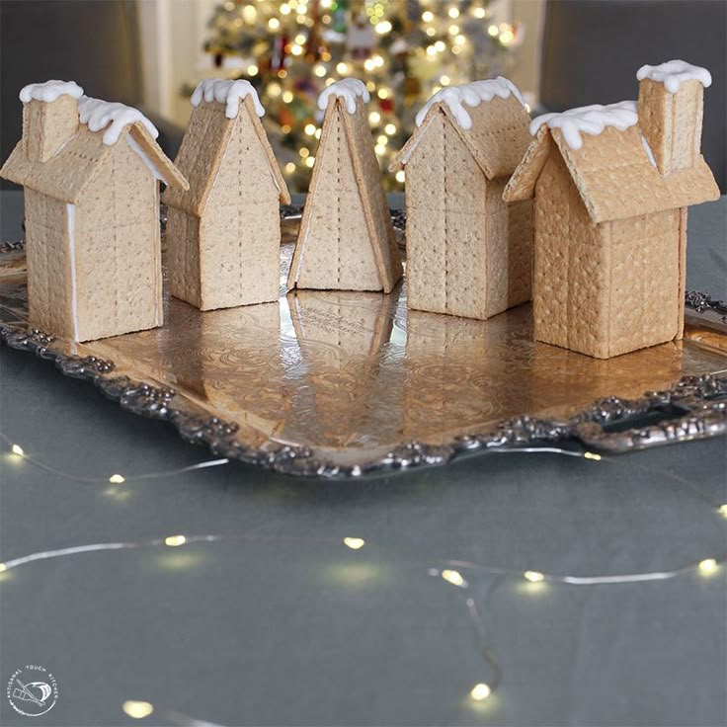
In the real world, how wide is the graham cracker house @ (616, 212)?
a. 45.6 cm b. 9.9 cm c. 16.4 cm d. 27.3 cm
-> b
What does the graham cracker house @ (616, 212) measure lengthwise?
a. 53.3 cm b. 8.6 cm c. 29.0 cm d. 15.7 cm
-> d
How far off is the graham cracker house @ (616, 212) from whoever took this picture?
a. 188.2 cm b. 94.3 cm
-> b
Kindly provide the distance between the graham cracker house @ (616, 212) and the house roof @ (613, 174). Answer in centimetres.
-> 2.2 cm.
